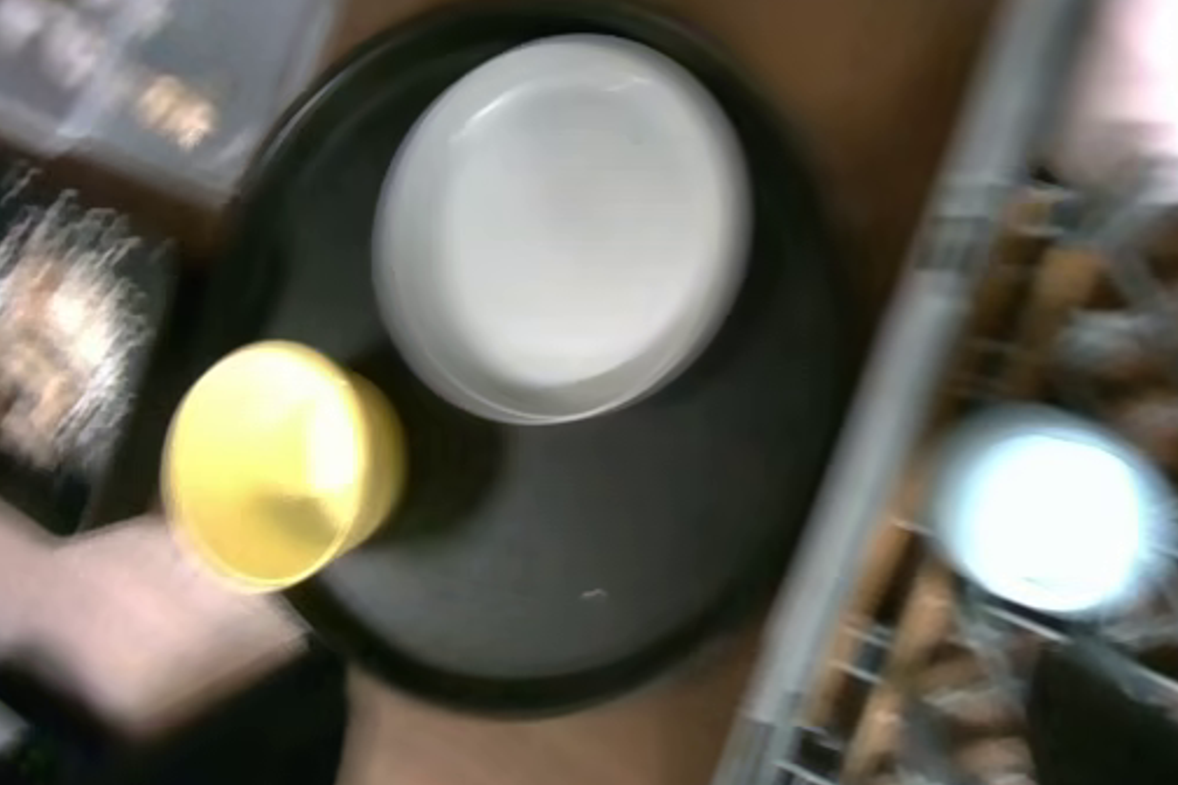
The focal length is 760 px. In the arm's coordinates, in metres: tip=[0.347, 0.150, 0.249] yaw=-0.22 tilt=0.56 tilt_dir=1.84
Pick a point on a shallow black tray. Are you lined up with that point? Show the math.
Shallow black tray: at (587, 538)
Spot straight below the gripper: (833, 520)
Error right in the picture ≈ -0.126 m
Error up in the picture ≈ -0.019 m
Picture right, in the arm's axes = (cos(yaw), sin(yaw)) = (cos(-0.22), sin(-0.22)) = (0.976, -0.218)
Picture up, in the arm's axes = (-sin(yaw), cos(yaw)) = (0.218, 0.976)
Move = error right · picture right + error up · picture up = -0.126 · (0.976, -0.218) + (-0.019) · (0.218, 0.976) = (-0.127, 0.009) m
Goal = tip + move = (0.347, 0.150) + (-0.127, 0.009) = (0.220, 0.159) m
Length of the move = √((-0.127)² + 0.009²) = 0.127 m
Lined up (within 0.02 m)? 0.127 ≥ 0.02, so no
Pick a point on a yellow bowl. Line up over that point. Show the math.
Yellow bowl: at (281, 470)
Spot straight below the gripper: (833, 520)
Error right in the picture ≈ -0.309 m
Error up in the picture ≈ 0.012 m
Picture right, in the arm's axes = (cos(yaw), sin(yaw)) = (cos(-0.22), sin(-0.22)) = (0.976, -0.218)
Picture up, in the arm's axes = (-sin(yaw), cos(yaw)) = (0.218, 0.976)
Move = error right · picture right + error up · picture up = -0.309 · (0.976, -0.218) + 0.012 · (0.218, 0.976) = (-0.299, 0.079) m
Goal = tip + move = (0.347, 0.150) + (-0.299, 0.079) = (0.048, 0.229) m
Length of the move = √((-0.299)² + 0.079²) = 0.309 m
Lined up to begin with (within 0.02 m)? 0.309 ≥ 0.02, so no
